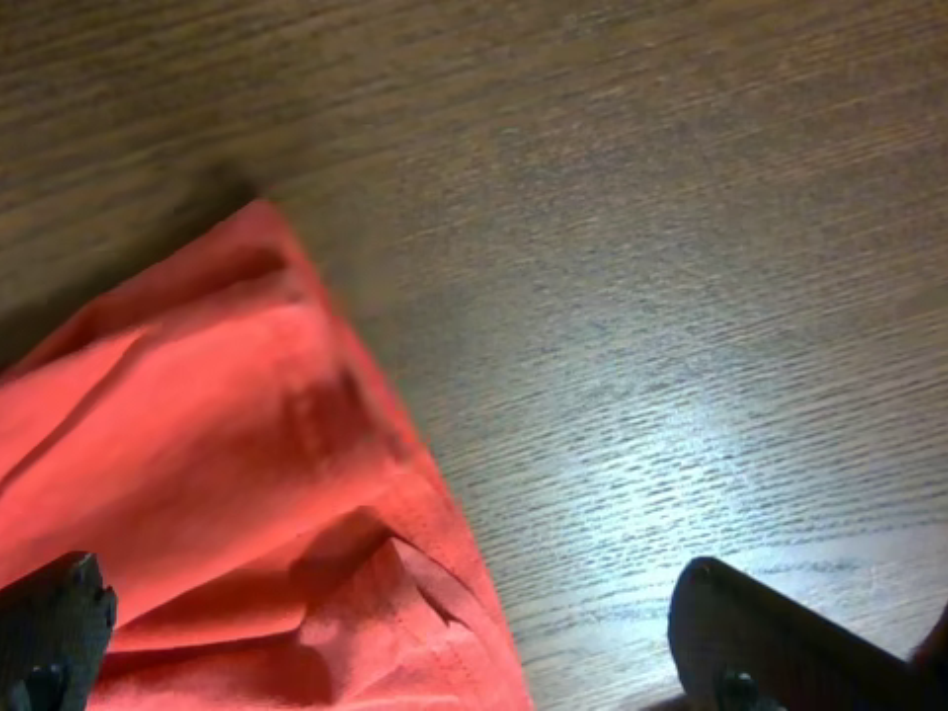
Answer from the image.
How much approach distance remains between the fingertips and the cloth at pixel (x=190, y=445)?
Roughly 7.2 centimeters.

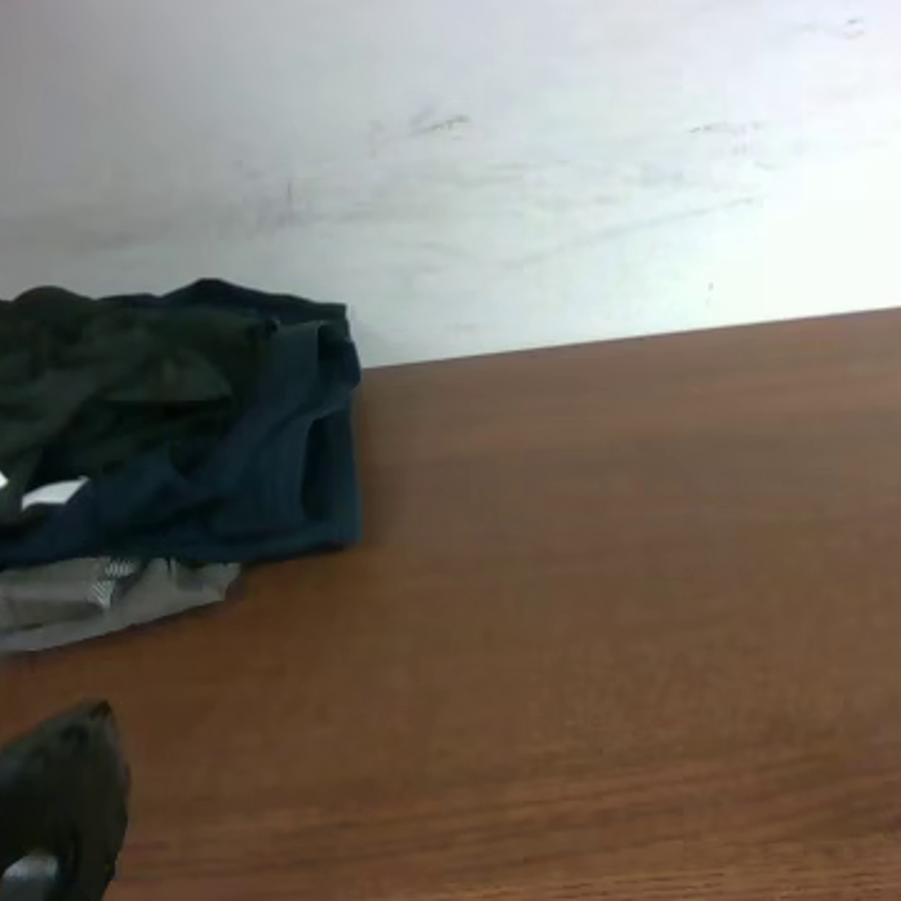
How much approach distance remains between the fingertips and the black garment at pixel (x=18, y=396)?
Roughly 30.6 centimeters.

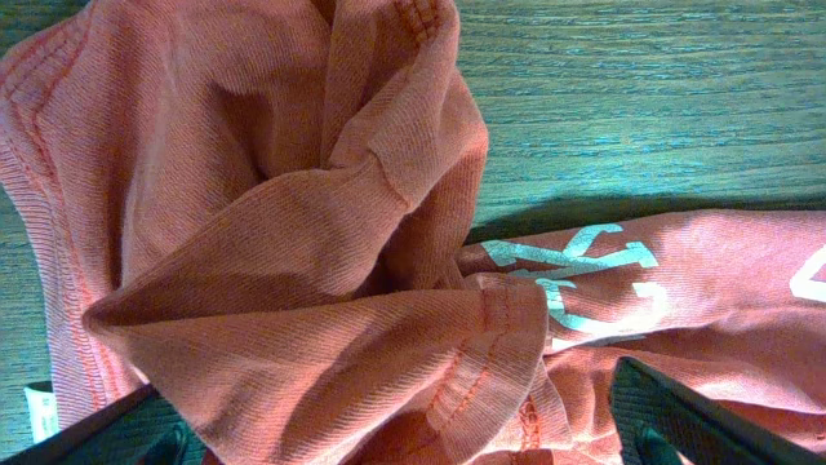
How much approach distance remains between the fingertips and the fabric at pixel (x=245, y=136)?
Roughly 3.6 centimeters.

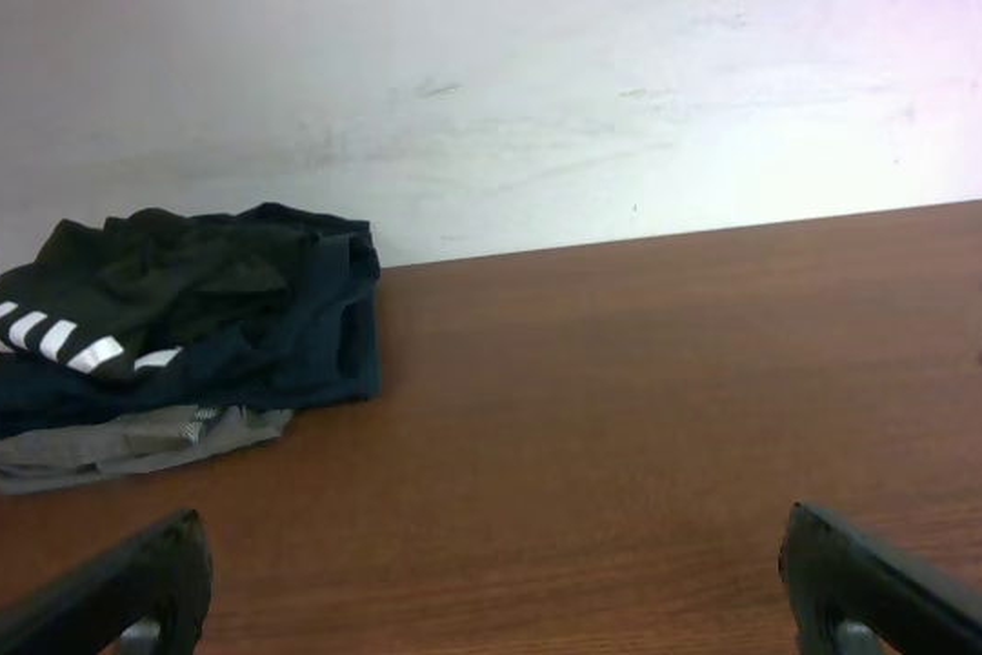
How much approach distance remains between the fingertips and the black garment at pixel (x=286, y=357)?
Roughly 27.5 centimeters.

